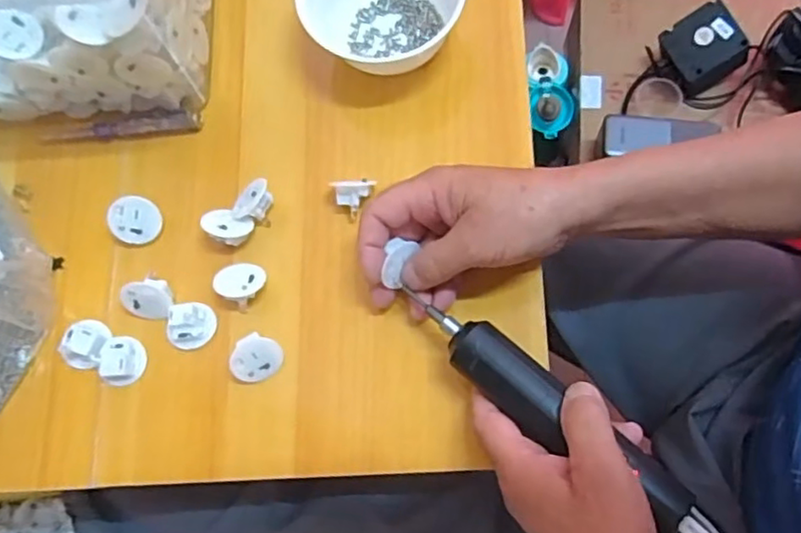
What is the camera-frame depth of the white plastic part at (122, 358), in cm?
42.8
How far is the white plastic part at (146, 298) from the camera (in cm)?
43.0
